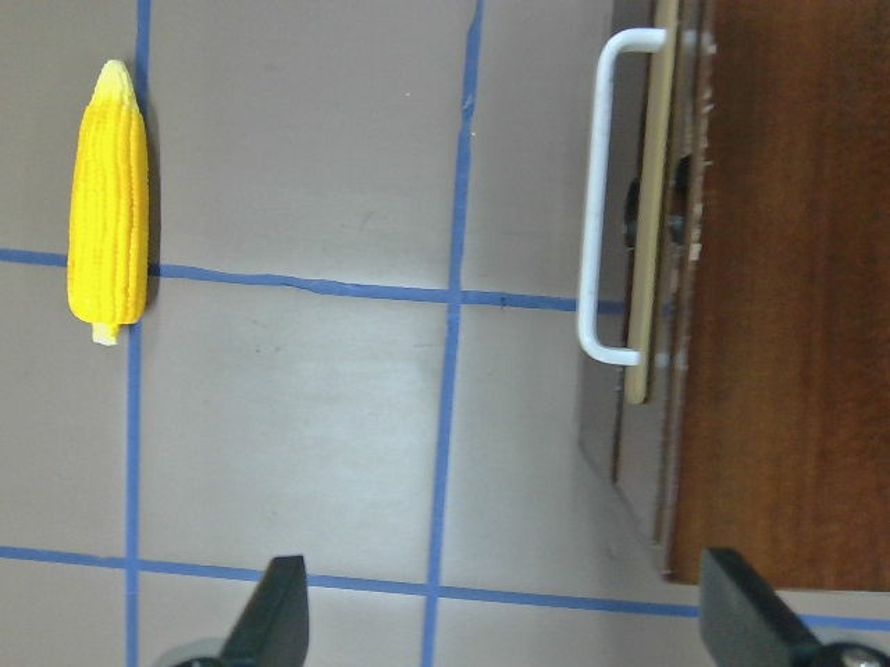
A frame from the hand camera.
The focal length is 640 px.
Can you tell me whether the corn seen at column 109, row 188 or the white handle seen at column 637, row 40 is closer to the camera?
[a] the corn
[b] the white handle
b
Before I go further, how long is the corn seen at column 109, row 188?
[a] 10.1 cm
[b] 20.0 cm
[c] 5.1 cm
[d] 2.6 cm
b
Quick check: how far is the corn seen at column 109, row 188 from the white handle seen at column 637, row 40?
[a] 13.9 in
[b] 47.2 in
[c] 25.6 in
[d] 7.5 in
a
